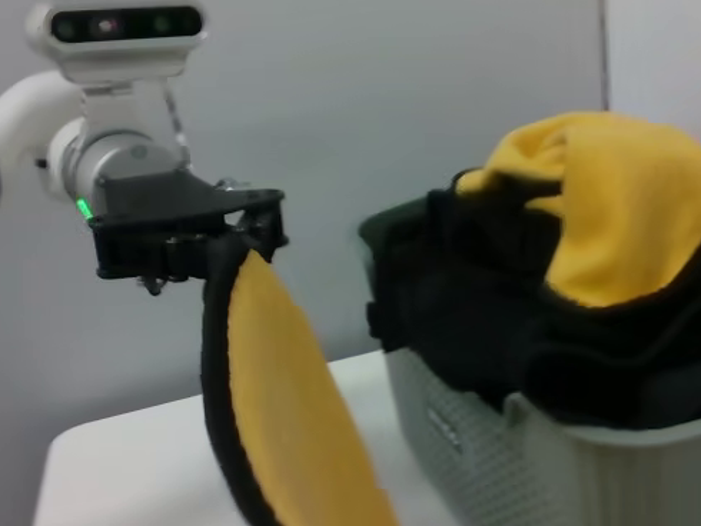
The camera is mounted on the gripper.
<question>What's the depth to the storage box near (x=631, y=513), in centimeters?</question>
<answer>40.2 centimeters</answer>
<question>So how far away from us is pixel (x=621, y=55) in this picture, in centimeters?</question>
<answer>77.0 centimeters</answer>
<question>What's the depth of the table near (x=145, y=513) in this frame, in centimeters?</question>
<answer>66.6 centimeters</answer>
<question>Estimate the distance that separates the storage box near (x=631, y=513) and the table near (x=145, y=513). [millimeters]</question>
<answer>397 millimeters</answer>
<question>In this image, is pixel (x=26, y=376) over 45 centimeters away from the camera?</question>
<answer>yep</answer>
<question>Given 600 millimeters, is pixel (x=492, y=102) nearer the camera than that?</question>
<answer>nope</answer>
